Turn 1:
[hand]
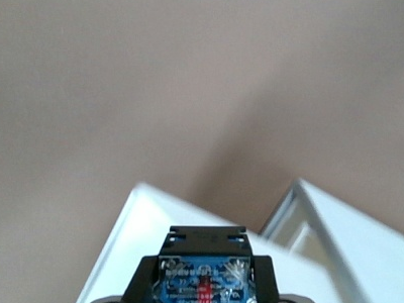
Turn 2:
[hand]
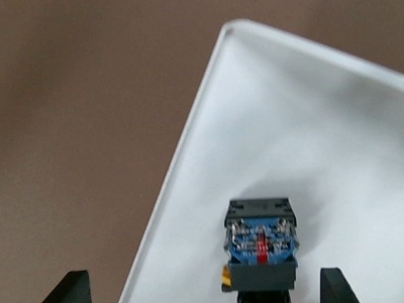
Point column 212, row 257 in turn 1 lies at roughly 14 centimetres from the camera.
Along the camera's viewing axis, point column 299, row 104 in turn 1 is 39 centimetres out.
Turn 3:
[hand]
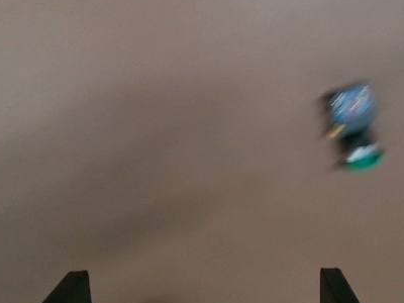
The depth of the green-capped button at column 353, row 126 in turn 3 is 36 centimetres.
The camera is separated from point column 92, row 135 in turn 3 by 40 centimetres.
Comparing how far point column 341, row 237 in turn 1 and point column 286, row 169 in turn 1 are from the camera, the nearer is point column 341, row 237 in turn 1.
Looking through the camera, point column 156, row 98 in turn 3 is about 39 centimetres away.
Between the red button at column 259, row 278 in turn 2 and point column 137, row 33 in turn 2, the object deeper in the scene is point column 137, row 33 in turn 2.
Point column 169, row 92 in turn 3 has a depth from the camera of 38 centimetres.
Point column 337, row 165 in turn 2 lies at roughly 22 centimetres from the camera.
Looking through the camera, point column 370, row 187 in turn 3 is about 40 centimetres away.
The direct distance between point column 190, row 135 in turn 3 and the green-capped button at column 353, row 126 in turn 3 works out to 16 centimetres.
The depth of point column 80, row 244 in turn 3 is 44 centimetres.
